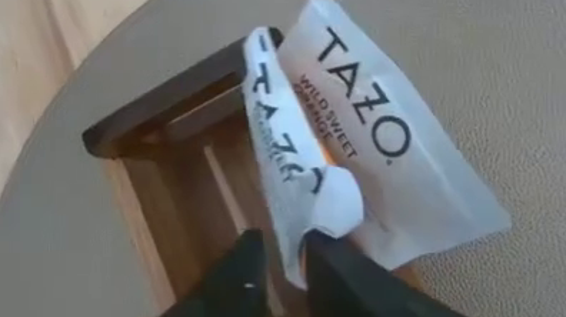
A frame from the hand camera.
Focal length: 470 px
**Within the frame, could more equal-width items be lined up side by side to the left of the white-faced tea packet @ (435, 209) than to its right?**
yes

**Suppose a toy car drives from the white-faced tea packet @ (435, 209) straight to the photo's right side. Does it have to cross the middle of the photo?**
no

